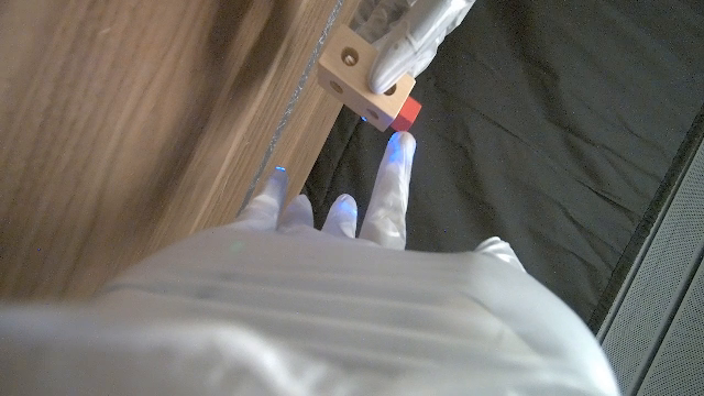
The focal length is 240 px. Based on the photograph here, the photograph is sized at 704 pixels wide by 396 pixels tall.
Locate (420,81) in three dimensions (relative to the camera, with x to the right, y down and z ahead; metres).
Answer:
(0.160, -0.287, 0.610)

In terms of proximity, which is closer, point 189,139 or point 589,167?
point 189,139

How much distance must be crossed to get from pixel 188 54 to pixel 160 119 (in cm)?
4.7

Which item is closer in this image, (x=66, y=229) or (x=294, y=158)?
(x=66, y=229)

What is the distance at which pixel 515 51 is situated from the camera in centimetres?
60.4

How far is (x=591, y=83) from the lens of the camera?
0.600 meters

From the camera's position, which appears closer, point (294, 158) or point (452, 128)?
point (294, 158)

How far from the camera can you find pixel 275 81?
290 millimetres

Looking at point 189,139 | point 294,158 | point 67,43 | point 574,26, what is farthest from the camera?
point 574,26

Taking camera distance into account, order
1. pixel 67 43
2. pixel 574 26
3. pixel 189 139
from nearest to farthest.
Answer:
pixel 67 43 → pixel 189 139 → pixel 574 26

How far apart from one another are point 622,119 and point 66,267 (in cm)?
98.1

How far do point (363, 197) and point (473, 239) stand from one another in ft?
0.954

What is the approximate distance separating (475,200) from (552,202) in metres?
0.189

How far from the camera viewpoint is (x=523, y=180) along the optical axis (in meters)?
0.606

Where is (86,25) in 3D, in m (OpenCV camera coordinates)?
(-0.131, -0.081, 0.119)

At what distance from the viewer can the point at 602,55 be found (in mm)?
598

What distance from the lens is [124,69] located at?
14.2 cm

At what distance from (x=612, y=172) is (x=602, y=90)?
186 mm

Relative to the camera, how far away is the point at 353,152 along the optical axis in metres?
0.616

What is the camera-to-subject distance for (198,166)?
0.235 meters

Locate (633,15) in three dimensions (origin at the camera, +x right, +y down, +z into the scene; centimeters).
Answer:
(67.1, -42.7, 59.3)

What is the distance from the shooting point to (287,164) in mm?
444

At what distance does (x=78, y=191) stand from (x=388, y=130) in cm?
55.3
